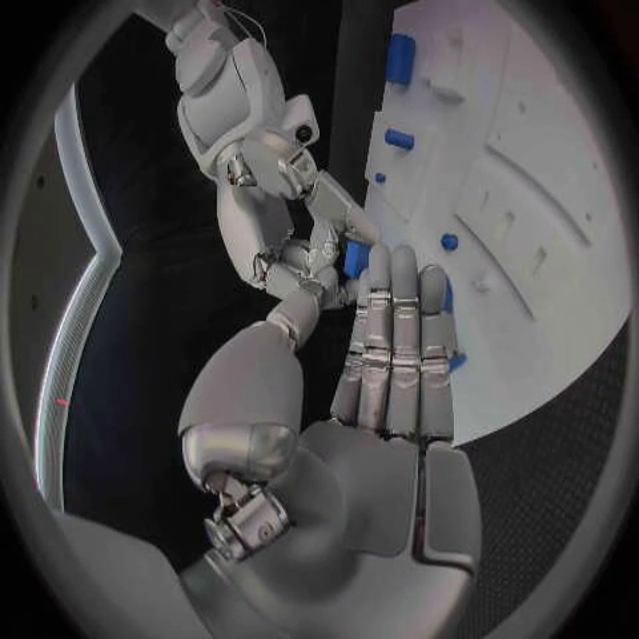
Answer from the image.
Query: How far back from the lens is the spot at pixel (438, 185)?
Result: Looks like 0.155 meters.
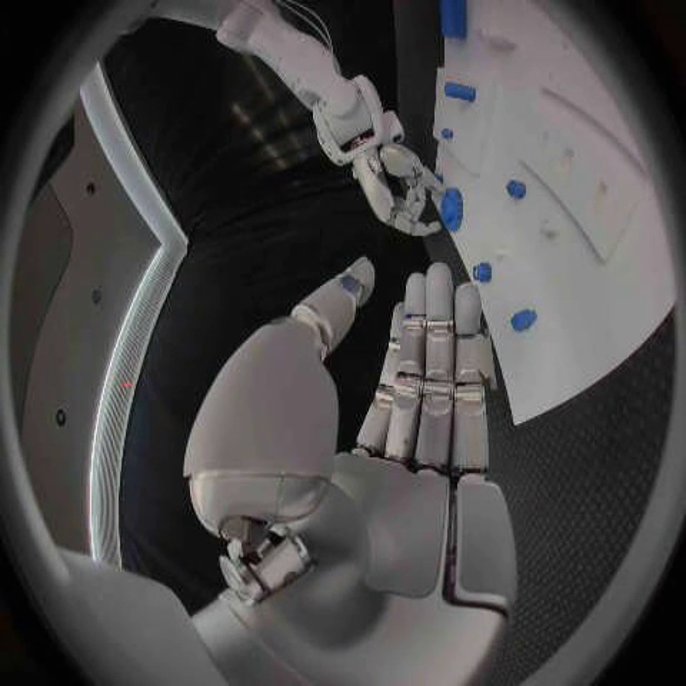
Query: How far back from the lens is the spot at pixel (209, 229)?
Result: Looks like 1.487 meters.
